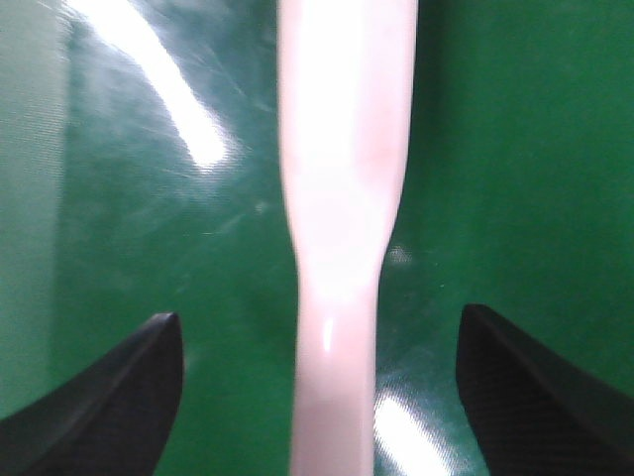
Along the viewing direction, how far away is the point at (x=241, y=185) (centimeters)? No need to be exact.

20 cm

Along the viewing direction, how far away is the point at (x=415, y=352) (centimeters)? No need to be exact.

21 cm

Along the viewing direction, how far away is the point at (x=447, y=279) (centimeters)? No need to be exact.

20 cm

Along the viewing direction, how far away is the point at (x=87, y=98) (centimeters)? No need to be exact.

20 cm

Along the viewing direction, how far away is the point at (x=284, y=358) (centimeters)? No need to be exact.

21 cm

